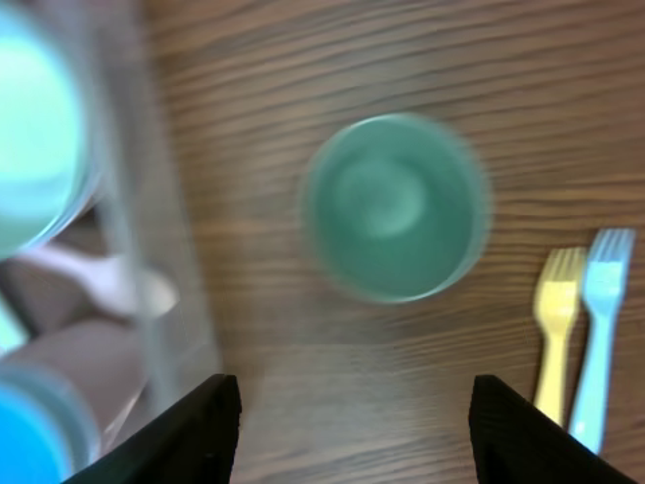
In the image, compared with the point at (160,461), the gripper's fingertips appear higher.
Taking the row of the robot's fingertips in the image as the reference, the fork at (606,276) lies above it.
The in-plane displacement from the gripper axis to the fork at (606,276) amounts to 15.9 cm right and 6.0 cm down.
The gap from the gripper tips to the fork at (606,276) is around 23.5 cm.
